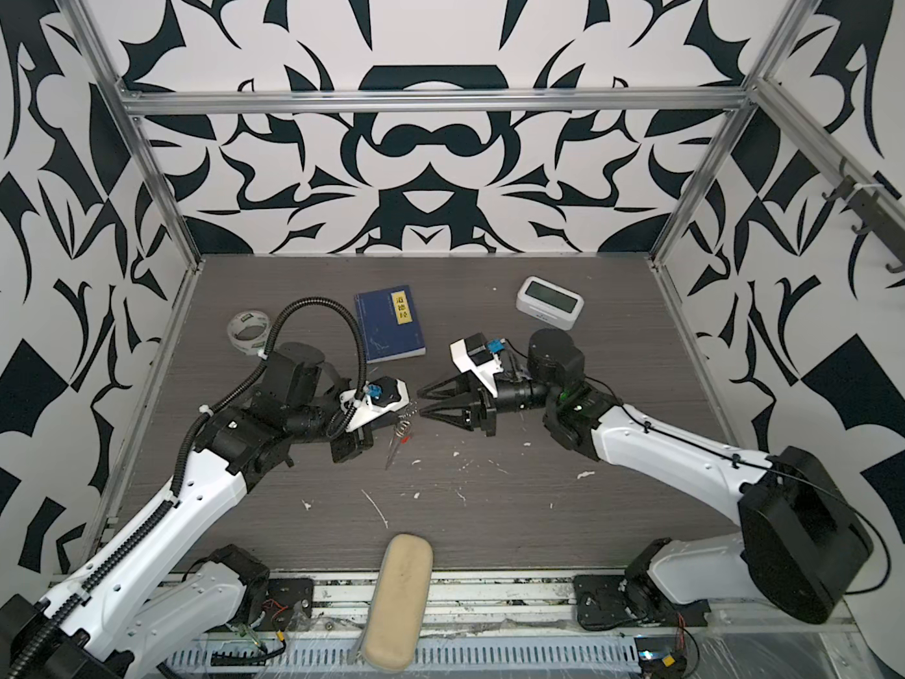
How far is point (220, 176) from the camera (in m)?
1.09
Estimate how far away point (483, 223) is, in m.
1.20
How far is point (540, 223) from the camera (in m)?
1.22
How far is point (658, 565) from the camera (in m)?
0.64
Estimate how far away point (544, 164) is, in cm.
108.8
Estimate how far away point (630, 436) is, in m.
0.57
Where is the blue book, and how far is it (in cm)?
(388, 315), 110.7 cm
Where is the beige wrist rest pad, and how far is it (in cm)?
(398, 606), 72.5 cm
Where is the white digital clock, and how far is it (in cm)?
(562, 307), 107.5 cm
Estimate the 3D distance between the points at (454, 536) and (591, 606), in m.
0.23
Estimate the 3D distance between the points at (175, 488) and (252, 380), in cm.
14.8
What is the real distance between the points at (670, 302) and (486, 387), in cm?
77.2
